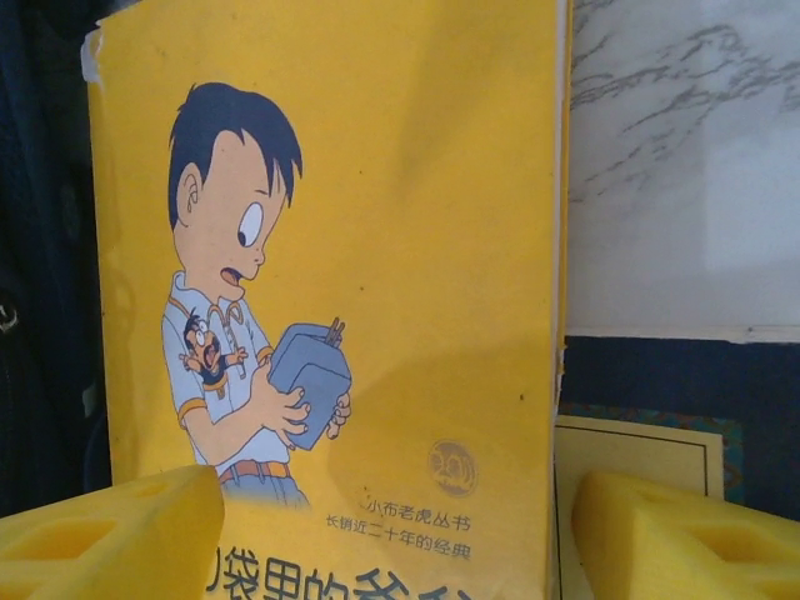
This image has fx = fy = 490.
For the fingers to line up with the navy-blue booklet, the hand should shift five centimetres right.
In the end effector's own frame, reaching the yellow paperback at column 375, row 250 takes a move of one centimetre left, four centimetres up and two centimetres forward.
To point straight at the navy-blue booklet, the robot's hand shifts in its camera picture up.
